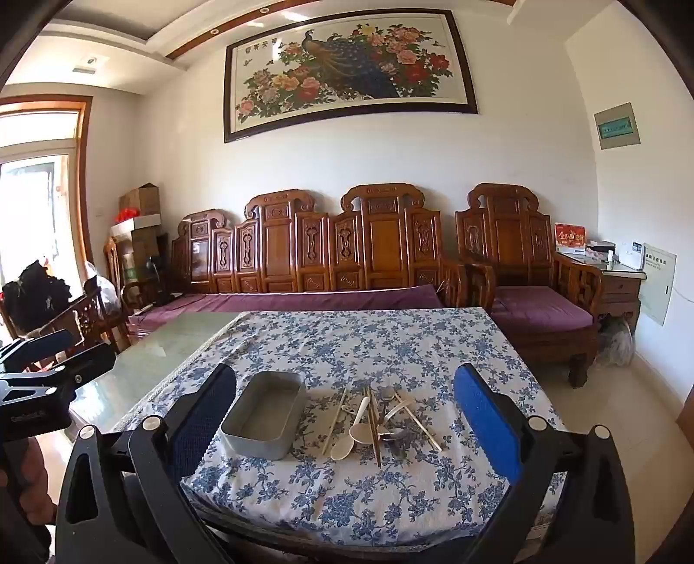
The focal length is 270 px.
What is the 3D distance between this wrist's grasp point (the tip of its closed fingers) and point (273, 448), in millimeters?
360

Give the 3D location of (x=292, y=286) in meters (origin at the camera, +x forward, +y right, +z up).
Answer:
(1.752, -0.351, 0.045)

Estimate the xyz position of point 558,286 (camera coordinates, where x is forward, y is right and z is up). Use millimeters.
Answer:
(1297, 1345, 41)

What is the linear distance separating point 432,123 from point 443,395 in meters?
1.62

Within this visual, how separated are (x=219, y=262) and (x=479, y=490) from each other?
2024 millimetres

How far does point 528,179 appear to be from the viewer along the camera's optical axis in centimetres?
136.6

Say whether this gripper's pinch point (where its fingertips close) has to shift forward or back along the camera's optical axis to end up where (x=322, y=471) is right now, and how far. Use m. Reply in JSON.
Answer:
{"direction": "forward", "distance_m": 0.240}

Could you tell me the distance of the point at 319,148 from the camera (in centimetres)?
159.3

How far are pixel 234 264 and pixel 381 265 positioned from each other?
105.2 cm

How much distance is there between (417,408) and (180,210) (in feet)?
7.57

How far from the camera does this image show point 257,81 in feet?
4.80

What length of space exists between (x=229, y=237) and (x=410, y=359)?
165.6 cm

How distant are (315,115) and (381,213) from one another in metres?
0.83

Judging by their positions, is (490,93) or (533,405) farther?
(490,93)

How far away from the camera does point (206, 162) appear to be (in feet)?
5.71

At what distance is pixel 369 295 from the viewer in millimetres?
1515

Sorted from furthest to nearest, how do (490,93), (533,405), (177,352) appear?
(490,93)
(177,352)
(533,405)

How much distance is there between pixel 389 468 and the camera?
1.199ft

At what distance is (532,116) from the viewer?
120.7cm

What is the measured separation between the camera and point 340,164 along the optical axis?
1605 millimetres

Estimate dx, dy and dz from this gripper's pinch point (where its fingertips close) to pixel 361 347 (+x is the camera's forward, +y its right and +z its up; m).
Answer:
(0.637, 0.044, -0.121)

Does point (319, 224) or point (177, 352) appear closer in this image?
point (177, 352)

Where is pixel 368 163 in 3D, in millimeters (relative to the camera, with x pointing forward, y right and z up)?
(1571, 148, 832)

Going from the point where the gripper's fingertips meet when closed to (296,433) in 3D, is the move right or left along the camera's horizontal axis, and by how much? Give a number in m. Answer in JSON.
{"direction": "left", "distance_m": 0.096}

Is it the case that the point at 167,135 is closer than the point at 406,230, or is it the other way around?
the point at 406,230

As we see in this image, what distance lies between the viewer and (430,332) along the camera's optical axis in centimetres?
80.8

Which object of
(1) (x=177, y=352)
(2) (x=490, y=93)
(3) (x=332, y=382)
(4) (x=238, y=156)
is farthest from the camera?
(4) (x=238, y=156)
